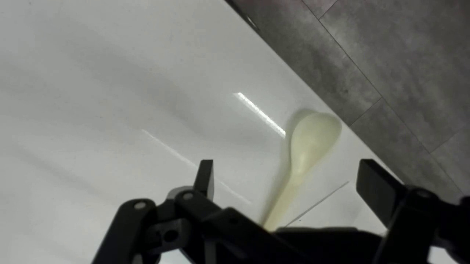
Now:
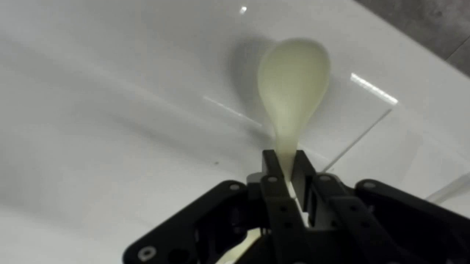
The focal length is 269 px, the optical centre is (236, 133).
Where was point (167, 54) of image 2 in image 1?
[186, 114]
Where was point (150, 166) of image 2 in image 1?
hidden
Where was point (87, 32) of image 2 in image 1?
[120, 85]
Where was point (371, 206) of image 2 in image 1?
on the gripper
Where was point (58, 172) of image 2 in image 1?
[27, 205]
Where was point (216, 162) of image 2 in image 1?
hidden
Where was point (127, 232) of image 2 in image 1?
out of view
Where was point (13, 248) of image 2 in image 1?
out of view
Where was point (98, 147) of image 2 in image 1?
[86, 183]
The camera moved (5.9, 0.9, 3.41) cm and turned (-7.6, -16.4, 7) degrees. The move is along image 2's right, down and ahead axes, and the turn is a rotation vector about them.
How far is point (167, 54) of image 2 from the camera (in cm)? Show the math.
Same point in image 1: (186, 114)
Lens distortion: small
With the camera's turn undone = (186, 114) rotated by (7.6, 16.4, -7) degrees = (259, 80)
Disparity in x = 259 - 167 = 92 px
Pixels from centre = 259 - 236 = 23 px
Depth = (focal length * move right - pixels from centre * move ahead) / disparity = (269 * 5.9 - 23 * 3.41) / 92 = (1587.1 - 78.43) / 92 = 1508.67 / 92 = 16.4 cm
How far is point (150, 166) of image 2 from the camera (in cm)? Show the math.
Same point in image 1: hidden, so can't triangulate
Estimated depth ≈ 22.1 cm
